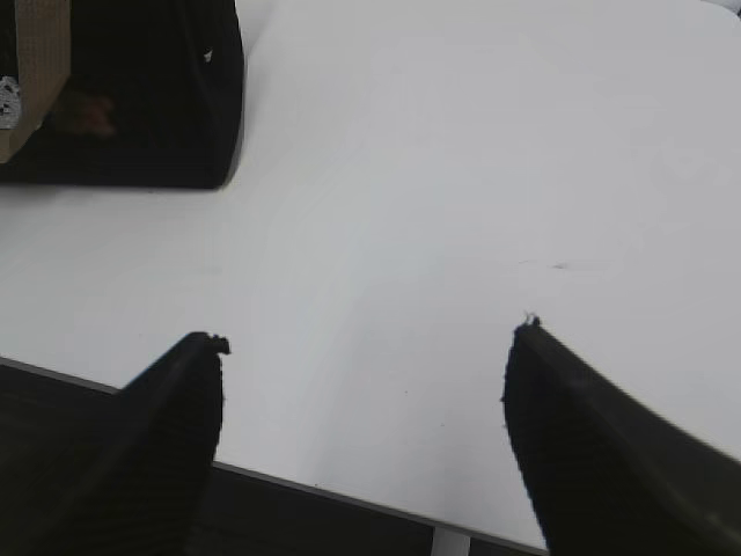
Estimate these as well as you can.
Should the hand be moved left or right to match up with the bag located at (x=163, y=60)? left
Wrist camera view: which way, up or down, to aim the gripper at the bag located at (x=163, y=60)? up
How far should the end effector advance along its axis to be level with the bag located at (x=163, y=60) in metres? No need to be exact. ~0.25m
